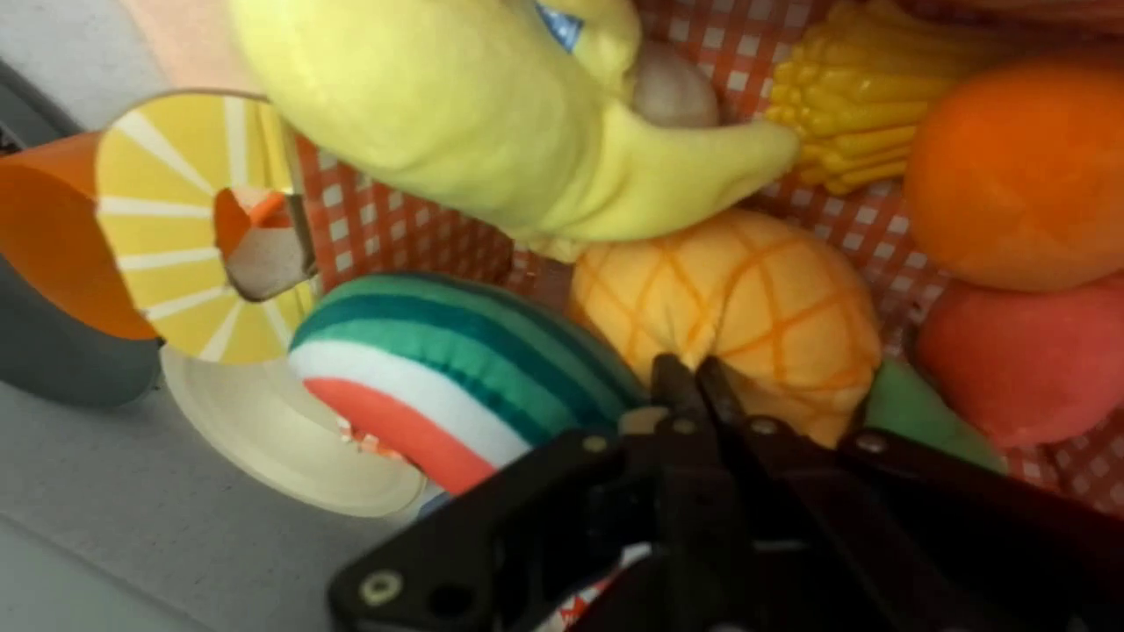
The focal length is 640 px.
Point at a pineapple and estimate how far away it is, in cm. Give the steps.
Pixel: (773, 299)
Edges: (580, 255), (880, 360)
Size in the image = √((880 - 580)² + (360 - 255)²) = 318 px
Actual size ≈ 8.5 cm
Distance from the camera = focal length × actual size / size in the image = 640 × 8.5 / 318 = 17.1 cm
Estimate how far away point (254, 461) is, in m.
0.396
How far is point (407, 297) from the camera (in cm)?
16.1
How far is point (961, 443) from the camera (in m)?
0.162
